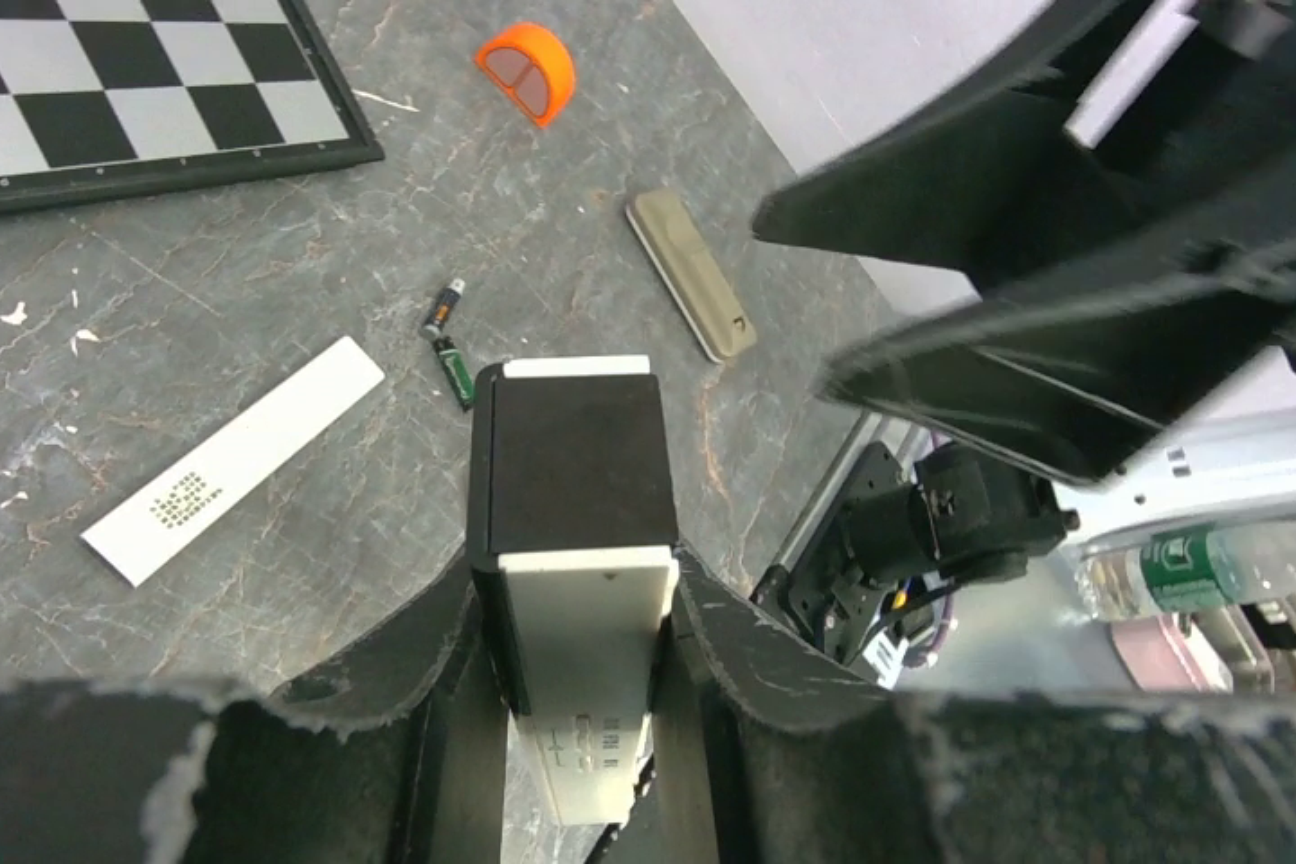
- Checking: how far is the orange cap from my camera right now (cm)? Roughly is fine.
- about 52 cm
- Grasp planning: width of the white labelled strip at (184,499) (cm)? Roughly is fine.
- about 3 cm
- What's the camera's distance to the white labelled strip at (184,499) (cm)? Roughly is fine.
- about 32 cm
